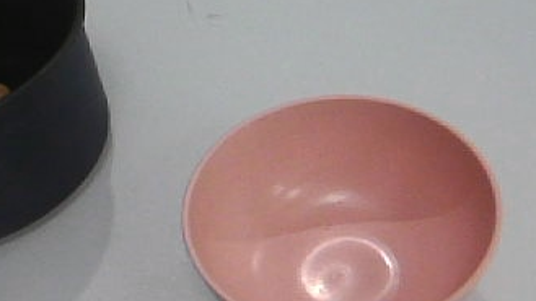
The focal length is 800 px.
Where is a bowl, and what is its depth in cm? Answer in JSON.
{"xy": [342, 213], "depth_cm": 40.6}
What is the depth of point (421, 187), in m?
0.394
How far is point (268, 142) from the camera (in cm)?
39.7
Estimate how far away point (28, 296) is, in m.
0.400
